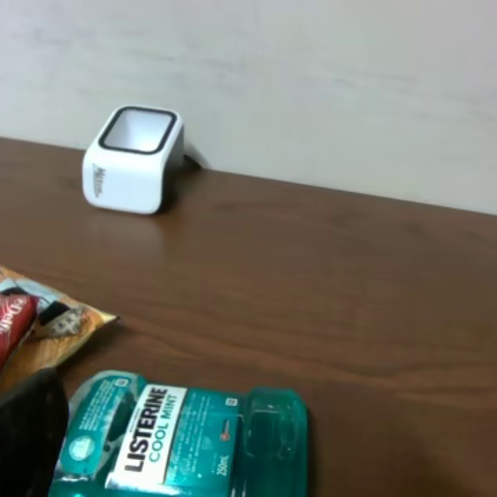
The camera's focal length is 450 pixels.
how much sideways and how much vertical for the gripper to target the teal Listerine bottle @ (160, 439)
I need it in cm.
Approximately 6.2 cm to the left and 10.9 cm down.

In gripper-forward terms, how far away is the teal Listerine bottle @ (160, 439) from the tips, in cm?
That'd be 9.0 cm.

